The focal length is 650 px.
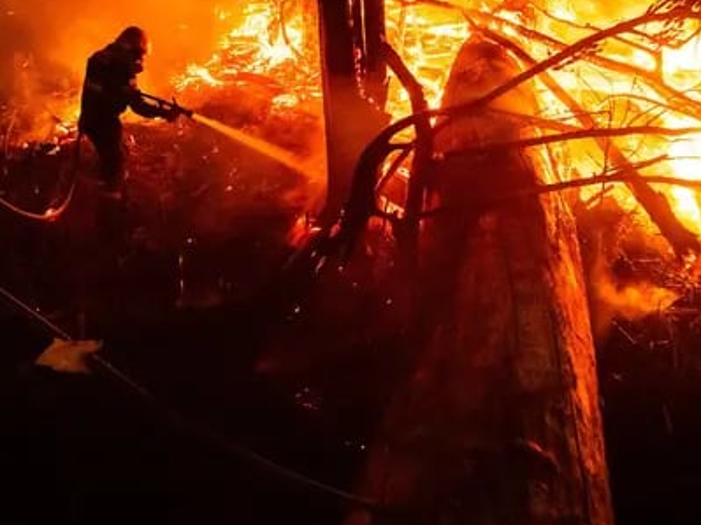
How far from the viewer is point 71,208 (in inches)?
226

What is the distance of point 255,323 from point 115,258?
1.64 m

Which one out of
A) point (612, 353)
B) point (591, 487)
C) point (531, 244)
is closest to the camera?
point (591, 487)

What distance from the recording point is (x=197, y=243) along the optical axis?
5.31m

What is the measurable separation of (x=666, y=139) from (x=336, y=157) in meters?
2.72

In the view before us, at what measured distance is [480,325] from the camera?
2.93 meters

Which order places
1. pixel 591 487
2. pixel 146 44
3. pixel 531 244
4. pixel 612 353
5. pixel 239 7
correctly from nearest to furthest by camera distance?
pixel 591 487 → pixel 531 244 → pixel 612 353 → pixel 146 44 → pixel 239 7

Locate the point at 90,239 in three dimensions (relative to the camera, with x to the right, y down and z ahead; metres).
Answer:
(-2.24, -0.20, 5.48)

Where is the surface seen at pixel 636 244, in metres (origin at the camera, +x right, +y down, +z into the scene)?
(2.08, -0.13, 4.90)

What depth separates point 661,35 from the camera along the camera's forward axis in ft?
12.2

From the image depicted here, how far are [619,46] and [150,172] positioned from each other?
4.89 metres

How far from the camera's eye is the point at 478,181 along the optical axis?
12.7ft

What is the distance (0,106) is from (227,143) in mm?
3313

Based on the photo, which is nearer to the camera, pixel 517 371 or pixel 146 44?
pixel 517 371

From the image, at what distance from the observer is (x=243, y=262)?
16.7 feet

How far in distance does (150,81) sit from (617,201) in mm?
5906

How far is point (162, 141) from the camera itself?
22.2 feet

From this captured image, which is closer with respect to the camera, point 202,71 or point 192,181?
point 192,181

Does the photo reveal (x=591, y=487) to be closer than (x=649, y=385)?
Yes

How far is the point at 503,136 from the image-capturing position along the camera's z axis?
164 inches

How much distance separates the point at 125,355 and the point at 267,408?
1.11 m

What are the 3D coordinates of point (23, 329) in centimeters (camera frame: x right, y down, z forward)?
(-233, 48, 452)

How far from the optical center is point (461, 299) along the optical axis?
3.14 metres
